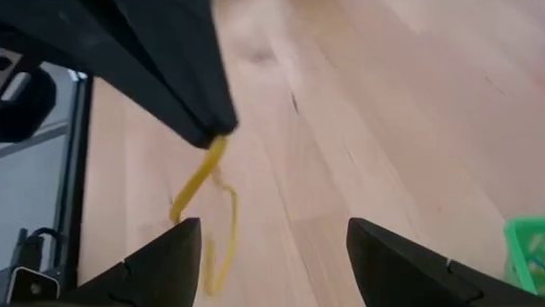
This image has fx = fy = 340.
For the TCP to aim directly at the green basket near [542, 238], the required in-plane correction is 143 millimeters right and 36 millimeters down.
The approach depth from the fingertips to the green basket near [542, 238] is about 58 millimeters.
